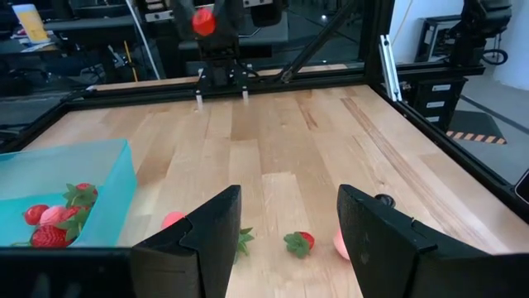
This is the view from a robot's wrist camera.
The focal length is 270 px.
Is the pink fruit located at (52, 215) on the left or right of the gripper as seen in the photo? left
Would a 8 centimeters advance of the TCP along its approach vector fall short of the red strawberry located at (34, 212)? yes
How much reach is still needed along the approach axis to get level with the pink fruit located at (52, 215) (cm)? 16.2 centimeters
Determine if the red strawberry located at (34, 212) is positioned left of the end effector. yes
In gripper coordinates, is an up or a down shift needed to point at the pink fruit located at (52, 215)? down
